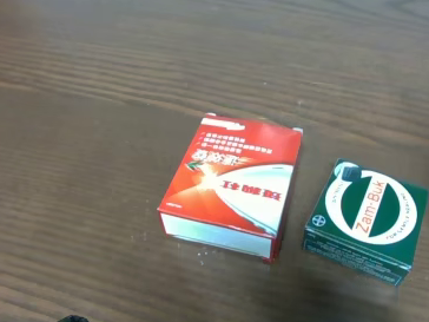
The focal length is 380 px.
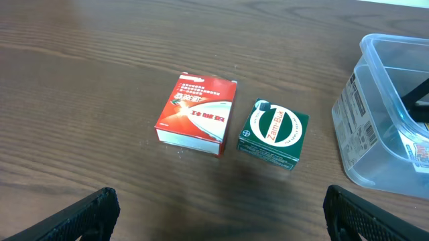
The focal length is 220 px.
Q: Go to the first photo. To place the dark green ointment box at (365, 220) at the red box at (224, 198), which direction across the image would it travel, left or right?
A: left
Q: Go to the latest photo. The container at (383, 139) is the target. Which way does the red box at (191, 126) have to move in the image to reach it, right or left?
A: right
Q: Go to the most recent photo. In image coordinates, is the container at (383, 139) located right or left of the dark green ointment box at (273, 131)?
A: right
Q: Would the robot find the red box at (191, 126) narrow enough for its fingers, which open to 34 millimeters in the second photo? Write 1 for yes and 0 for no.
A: 0
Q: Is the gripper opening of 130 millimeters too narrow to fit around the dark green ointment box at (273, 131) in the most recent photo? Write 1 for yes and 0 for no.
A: 0
